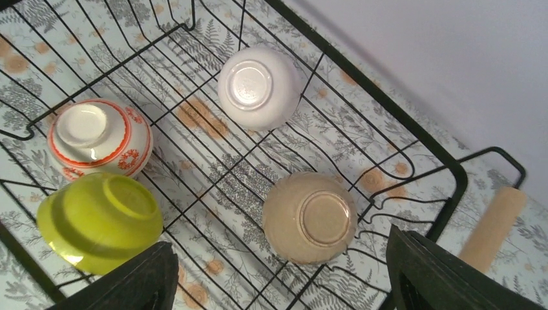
- Relative to the point where the closed fingertips meet, find the position of the wooden handle along the camera axes x right, y down, z forward. Give the answer in millimetres.
= 150, 25, 103
